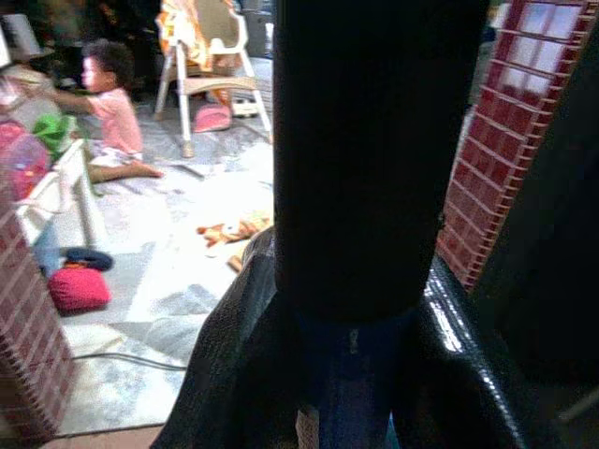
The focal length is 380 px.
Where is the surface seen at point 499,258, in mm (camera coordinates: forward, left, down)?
(740, -392, 78)

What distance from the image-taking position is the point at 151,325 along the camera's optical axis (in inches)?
41.38

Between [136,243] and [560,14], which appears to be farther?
[136,243]

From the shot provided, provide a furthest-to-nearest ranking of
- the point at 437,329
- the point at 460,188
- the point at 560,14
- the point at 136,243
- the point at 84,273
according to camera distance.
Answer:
the point at 136,243
the point at 84,273
the point at 460,188
the point at 560,14
the point at 437,329

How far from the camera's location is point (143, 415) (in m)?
0.85

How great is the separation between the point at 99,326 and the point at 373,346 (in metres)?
1.15

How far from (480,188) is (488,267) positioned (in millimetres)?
157

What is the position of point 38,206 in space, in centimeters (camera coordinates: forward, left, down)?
(86.3, 58.7, -2.8)

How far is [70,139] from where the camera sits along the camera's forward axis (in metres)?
1.04

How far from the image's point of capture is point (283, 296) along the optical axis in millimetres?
62

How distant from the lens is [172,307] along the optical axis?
1.11 m

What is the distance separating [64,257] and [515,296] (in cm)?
126.6

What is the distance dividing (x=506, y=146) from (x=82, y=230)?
1191mm

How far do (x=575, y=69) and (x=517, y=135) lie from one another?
124mm

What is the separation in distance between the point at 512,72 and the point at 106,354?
42.68 inches

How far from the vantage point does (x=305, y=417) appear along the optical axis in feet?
0.24

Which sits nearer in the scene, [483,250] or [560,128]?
[560,128]

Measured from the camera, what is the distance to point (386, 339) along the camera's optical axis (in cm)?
6.1

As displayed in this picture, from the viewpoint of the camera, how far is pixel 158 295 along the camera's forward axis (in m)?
1.15

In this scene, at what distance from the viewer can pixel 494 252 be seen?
0.73 meters

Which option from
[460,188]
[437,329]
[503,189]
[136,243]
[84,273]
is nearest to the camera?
[437,329]

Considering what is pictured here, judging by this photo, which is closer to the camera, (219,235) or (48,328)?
(48,328)

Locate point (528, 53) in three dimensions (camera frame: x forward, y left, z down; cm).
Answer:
(60.8, -36.8, -26.4)
